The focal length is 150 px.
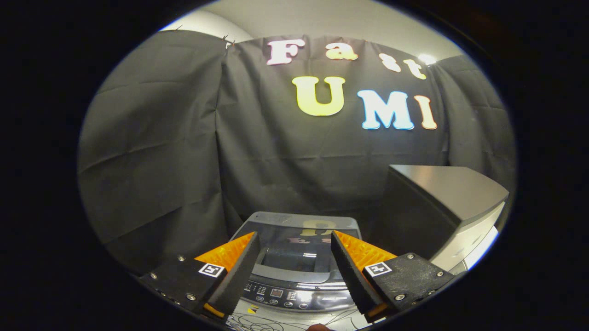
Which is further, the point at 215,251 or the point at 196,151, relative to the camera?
the point at 196,151

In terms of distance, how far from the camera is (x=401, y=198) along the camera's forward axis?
270 millimetres

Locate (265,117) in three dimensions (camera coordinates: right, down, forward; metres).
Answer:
(-0.193, -0.359, 0.813)

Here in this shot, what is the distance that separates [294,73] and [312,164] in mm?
694

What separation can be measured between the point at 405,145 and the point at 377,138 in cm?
21.3

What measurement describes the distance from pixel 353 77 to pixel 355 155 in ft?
2.022

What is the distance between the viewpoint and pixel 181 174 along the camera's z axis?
57.9 centimetres

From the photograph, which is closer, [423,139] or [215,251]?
[215,251]

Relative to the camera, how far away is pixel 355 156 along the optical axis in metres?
0.859

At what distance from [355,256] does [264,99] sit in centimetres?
92.5

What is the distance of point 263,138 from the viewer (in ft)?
2.736

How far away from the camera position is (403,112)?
726 millimetres

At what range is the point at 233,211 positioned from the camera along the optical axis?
88.2cm

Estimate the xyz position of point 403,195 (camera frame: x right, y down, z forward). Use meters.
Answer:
(0.226, 0.058, 0.264)

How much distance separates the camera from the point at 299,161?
872 millimetres

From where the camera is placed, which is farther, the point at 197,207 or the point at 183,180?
the point at 197,207

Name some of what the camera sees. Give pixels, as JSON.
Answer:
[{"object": "cabinet", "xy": [442, 207]}, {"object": "washer", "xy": [294, 257]}]

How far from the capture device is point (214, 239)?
0.707 m
